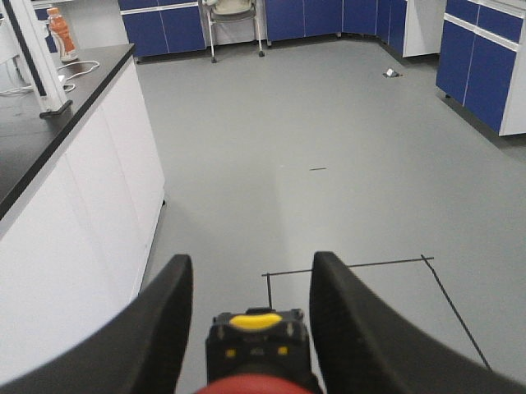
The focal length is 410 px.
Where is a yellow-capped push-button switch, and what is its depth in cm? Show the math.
Pixel: (245, 322)
Edges: (230, 324), (280, 320)
Size in the image = sqrt((280 - 230)^2 + (324 - 320)^2) = 50 px
Physical size ≈ 1.3 cm
Depth = focal length * physical size / size in the image = 410 * 1.3 / 50 = 10.7 cm
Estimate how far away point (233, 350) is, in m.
0.101
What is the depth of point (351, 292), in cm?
9.3
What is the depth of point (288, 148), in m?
2.356
